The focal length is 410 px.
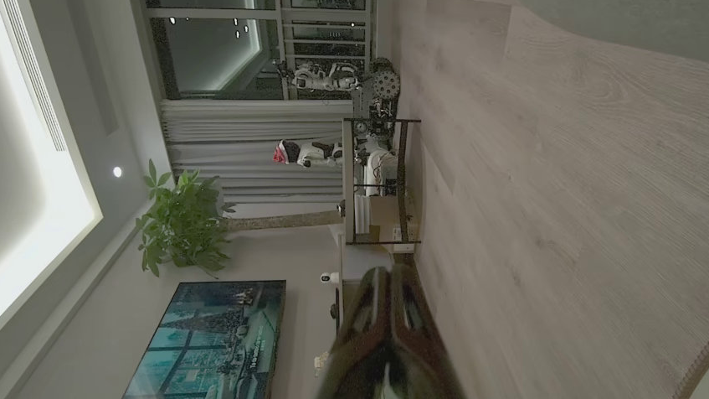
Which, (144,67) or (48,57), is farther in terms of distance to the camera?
(144,67)

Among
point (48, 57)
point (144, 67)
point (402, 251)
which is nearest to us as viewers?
point (402, 251)

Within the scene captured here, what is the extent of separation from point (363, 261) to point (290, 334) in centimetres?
61.6

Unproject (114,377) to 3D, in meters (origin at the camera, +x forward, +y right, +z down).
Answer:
(2.451, -1.369, 1.022)

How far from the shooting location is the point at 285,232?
341.3 centimetres

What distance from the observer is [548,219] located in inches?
37.78

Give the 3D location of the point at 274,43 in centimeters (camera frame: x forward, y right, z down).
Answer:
(379.7, -69.3, -137.4)

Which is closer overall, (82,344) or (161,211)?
(82,344)

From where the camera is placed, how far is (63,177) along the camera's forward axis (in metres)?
3.339

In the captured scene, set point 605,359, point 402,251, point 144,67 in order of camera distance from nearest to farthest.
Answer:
point 605,359 → point 402,251 → point 144,67

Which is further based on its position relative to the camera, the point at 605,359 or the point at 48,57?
the point at 48,57

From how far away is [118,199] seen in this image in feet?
12.521

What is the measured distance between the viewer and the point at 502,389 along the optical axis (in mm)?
1276

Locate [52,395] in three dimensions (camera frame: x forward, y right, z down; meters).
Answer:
(2.408, -1.694, 1.101)

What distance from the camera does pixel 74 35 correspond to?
3311 millimetres

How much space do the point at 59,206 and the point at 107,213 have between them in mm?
366

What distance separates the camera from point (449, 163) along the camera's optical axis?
6.027ft

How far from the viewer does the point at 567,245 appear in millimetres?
875

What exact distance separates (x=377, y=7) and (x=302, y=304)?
2453 millimetres

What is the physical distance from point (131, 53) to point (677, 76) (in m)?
3.868

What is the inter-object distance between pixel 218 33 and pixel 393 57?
61.88 inches

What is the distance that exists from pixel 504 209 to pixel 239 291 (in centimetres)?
208.8

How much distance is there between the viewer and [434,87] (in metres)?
2.075
